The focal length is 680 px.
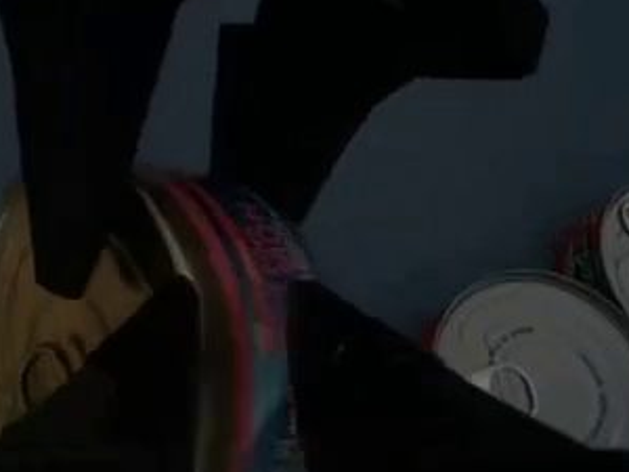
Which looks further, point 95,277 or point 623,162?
point 623,162

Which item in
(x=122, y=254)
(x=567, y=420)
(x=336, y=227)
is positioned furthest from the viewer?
(x=336, y=227)

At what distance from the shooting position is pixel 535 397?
0.259m

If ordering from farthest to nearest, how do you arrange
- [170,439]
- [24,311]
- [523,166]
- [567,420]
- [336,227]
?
[523,166] > [336,227] > [567,420] > [24,311] > [170,439]

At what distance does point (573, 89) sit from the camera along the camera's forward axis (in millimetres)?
357

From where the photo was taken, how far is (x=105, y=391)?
0.219ft

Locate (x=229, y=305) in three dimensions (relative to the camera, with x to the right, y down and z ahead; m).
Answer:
(-0.015, 0.012, 0.118)

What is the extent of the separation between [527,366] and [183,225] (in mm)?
179

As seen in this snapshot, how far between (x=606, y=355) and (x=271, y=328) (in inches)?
7.31

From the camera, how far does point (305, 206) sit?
0.528ft

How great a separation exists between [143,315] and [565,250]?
253 mm

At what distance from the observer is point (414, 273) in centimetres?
30.0

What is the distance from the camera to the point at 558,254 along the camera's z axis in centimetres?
31.5

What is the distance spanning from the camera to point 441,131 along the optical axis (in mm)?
331

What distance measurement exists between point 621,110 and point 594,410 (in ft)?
0.537

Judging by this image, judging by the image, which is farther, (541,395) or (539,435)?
(541,395)

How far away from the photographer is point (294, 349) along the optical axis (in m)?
0.101

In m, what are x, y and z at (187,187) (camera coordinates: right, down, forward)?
(-0.025, -0.009, 0.129)

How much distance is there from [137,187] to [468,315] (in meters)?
0.173

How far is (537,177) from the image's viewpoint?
0.333m

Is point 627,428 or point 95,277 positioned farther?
point 627,428

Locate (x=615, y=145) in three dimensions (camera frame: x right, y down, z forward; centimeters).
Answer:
(14.0, -4.4, 34.9)

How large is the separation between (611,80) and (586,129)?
0.035 meters
